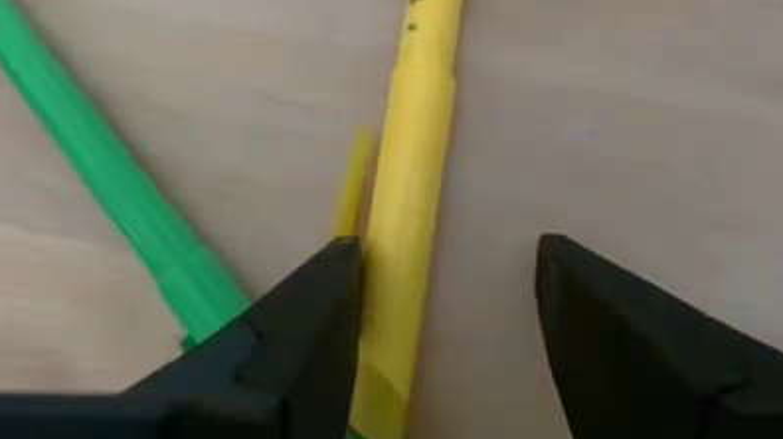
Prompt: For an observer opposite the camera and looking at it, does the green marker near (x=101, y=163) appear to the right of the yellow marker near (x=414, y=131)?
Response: Yes.

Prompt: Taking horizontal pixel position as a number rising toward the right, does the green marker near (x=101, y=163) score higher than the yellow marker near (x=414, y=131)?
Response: No.

